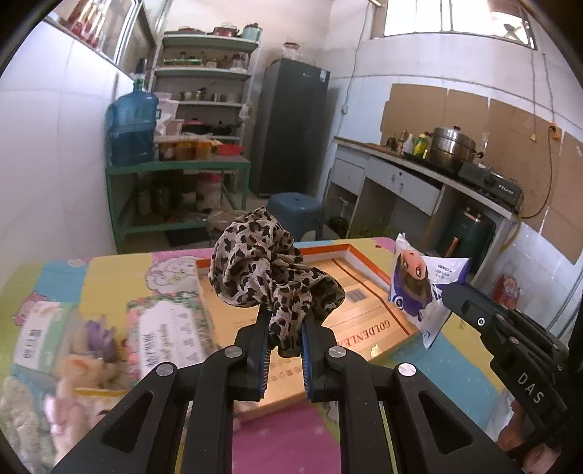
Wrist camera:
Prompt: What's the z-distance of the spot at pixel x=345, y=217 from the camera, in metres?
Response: 1.570 metres

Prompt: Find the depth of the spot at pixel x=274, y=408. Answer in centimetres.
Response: 16.5 centimetres

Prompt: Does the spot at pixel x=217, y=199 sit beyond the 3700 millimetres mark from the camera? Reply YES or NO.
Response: NO

